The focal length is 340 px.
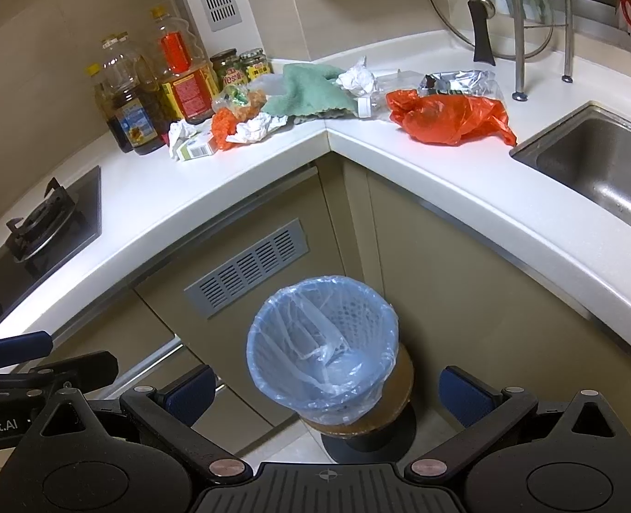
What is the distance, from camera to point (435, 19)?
2.404 feet

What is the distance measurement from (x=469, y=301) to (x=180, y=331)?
0.480 meters

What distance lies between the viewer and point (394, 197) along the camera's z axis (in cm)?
49.3

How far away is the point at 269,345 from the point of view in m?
0.579

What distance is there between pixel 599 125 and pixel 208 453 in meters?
0.767

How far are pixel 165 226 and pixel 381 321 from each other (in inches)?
14.11

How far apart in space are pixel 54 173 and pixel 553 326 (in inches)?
44.71

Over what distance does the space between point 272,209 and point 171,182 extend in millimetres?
177

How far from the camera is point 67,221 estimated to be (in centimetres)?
55.9

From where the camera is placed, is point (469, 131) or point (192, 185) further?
point (192, 185)

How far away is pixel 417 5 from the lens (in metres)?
0.688

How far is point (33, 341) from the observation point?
0.167m

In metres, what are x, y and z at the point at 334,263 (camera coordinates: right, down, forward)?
(0.038, 0.015, 0.707)

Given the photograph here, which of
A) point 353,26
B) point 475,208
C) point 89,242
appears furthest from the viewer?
point 353,26

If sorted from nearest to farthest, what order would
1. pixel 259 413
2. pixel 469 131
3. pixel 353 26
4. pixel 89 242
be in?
pixel 469 131
pixel 89 242
pixel 353 26
pixel 259 413

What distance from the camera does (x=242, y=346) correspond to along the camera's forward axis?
0.682 metres

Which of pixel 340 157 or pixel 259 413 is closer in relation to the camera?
pixel 340 157

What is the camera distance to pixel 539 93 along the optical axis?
1.661ft

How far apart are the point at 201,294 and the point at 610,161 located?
0.838 metres

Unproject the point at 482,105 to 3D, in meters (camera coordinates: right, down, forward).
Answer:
(0.207, -0.194, 0.368)

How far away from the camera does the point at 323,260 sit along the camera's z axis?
2.252 ft

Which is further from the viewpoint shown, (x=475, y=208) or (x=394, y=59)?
(x=394, y=59)

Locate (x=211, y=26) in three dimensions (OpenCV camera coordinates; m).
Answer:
(-0.260, -0.576, 0.690)
